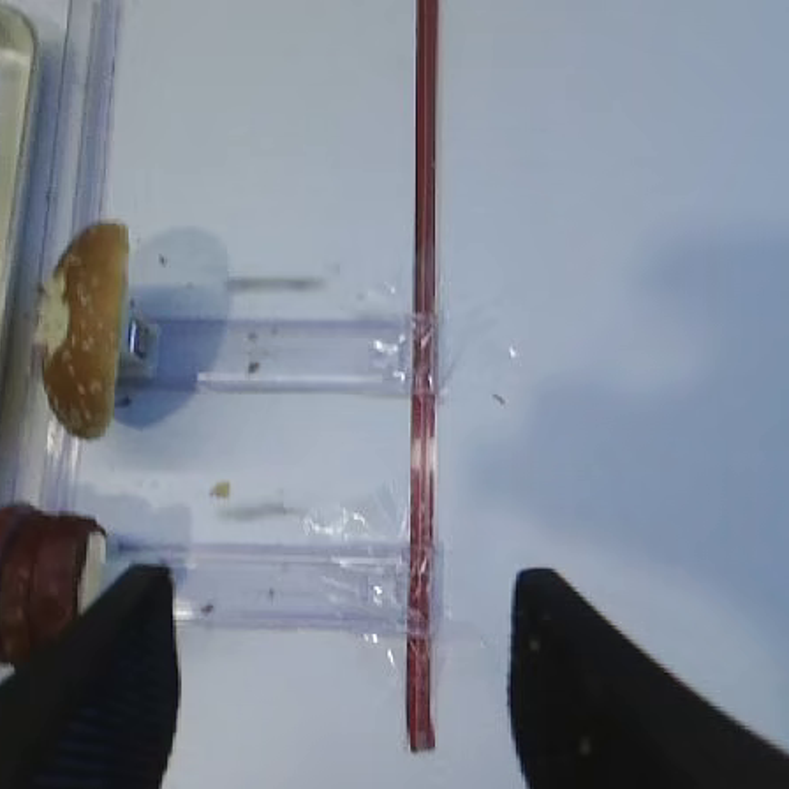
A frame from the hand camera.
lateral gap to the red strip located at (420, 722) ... Right: 1.3 in.
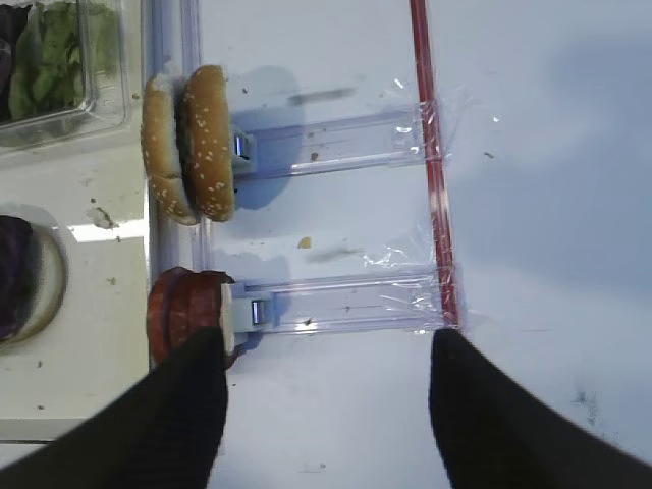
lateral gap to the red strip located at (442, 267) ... Right: 2.9 in.
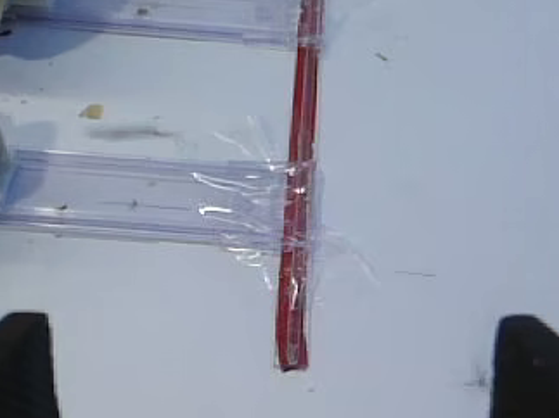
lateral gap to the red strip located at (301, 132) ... Right: 0.5 in.
